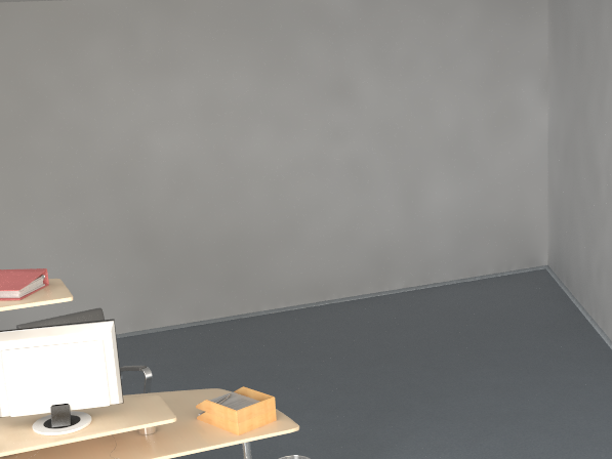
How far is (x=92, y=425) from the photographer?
3.77 metres

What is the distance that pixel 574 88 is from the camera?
8403 millimetres

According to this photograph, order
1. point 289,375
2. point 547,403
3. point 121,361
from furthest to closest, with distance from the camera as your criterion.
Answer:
point 121,361
point 289,375
point 547,403

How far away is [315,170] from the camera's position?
886 cm

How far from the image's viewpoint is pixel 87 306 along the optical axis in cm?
819

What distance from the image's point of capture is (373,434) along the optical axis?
5731 mm

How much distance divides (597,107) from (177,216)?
3.77 metres

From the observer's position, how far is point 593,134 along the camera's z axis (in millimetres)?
7712

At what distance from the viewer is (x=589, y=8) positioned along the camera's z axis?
25.3ft

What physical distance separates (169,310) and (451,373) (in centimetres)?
293

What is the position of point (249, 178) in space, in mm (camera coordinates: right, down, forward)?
(-533, -476, 8618)

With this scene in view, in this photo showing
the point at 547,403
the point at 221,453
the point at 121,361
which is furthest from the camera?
the point at 121,361

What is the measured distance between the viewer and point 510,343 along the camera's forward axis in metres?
7.44

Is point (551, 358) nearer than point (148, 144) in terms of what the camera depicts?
Yes

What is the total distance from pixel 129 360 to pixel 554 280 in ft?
14.8

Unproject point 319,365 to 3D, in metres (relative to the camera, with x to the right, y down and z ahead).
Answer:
(0.11, 1.08, 7.18)

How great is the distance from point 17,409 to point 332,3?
589 centimetres

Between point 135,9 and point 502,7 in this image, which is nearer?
point 135,9

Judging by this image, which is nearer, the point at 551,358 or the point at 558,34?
the point at 551,358

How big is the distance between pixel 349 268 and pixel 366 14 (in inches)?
97.2

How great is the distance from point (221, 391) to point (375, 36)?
523 cm

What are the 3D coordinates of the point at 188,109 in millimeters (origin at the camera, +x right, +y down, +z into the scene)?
(-1069, -1087, 8306)

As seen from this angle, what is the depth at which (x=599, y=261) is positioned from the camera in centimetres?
761
